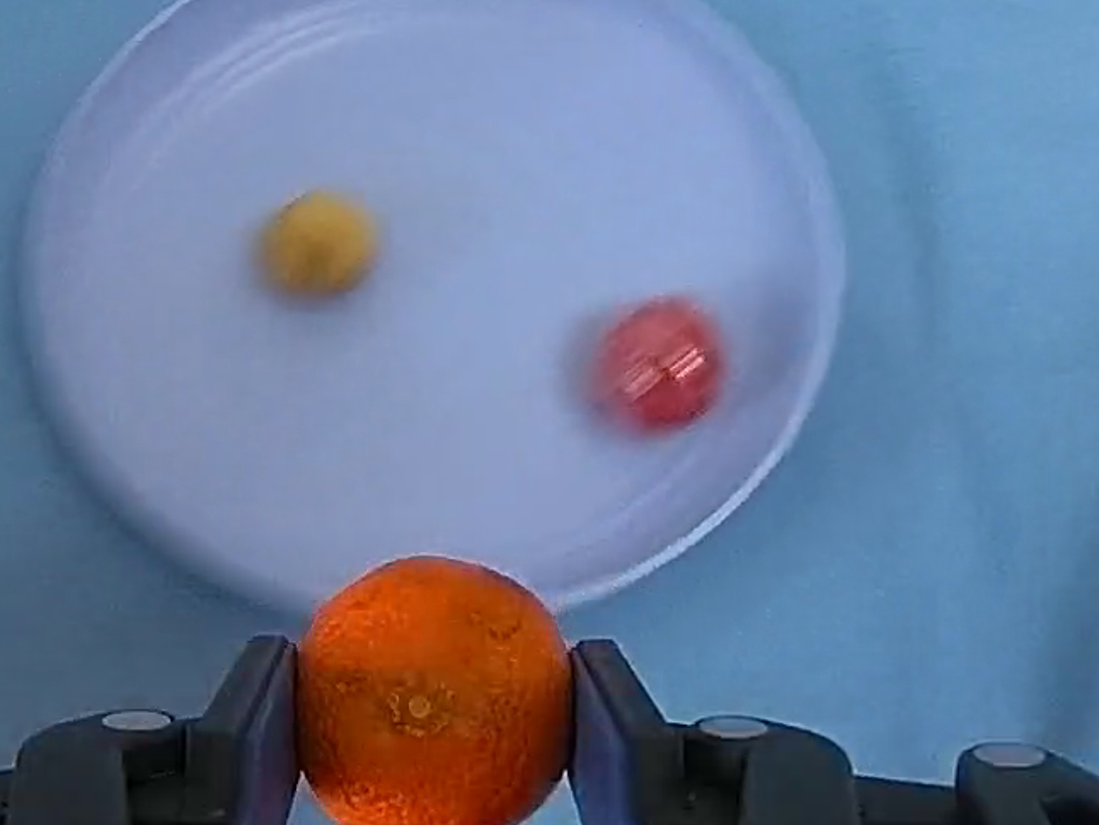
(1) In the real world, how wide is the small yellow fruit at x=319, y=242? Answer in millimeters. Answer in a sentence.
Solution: The span of the small yellow fruit at x=319, y=242 from edge to edge is 29 mm.
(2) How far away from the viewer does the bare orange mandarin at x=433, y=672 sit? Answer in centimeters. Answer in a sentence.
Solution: The z-distance from the camera to the bare orange mandarin at x=433, y=672 is 13.1 cm.
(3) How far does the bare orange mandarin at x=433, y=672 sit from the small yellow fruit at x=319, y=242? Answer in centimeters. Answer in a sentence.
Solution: The Euclidean distance from the small yellow fruit at x=319, y=242 to the bare orange mandarin at x=433, y=672 measures 19.0 cm.
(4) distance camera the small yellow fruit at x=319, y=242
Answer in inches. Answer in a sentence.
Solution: From the lens, the small yellow fruit at x=319, y=242 is about 12.2 in away.
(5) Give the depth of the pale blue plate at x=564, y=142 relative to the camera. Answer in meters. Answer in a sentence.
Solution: The distance between the lens and the pale blue plate at x=564, y=142 is 0.341 m.
